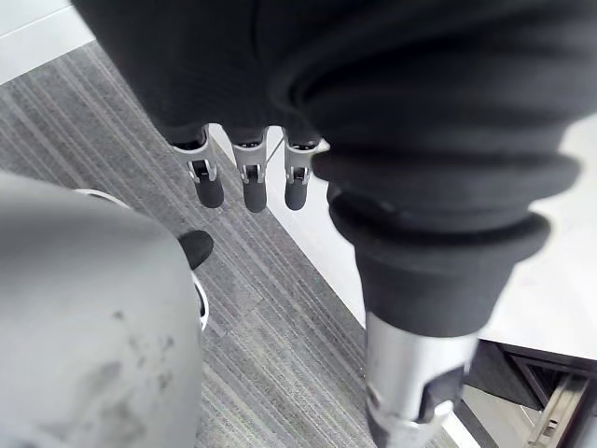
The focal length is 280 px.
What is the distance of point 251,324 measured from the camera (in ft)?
2.00

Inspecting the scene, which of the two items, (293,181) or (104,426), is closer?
(104,426)

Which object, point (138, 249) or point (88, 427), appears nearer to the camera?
point (88, 427)

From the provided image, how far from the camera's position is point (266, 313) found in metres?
0.62

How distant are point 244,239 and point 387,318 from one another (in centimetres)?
57.2

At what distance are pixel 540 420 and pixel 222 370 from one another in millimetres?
520

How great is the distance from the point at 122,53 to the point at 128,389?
8.4 cm

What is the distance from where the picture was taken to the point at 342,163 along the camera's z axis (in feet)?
0.20

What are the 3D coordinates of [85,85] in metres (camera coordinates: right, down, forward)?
(-0.382, -0.243, 0.488)

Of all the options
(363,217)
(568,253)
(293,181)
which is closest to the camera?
(363,217)

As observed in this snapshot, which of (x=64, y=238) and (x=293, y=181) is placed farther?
(x=293, y=181)

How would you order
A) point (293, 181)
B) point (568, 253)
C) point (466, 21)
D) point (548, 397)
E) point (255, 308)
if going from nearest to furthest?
point (466, 21) < point (293, 181) < point (568, 253) < point (548, 397) < point (255, 308)

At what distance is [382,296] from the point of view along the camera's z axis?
0.211 ft

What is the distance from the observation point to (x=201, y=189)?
0.17m

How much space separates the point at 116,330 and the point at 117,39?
2.76 inches

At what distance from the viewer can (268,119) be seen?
0.08 m

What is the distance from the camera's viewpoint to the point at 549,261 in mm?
273

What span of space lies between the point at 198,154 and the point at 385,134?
11.8cm

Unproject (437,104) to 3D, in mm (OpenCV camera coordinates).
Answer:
(21, -20, 47)

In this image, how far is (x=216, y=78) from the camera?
0.07 m

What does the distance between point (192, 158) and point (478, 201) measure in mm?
136

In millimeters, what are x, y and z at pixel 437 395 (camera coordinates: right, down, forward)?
(32, 42, 71)

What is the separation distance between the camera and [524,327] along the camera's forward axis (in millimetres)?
369
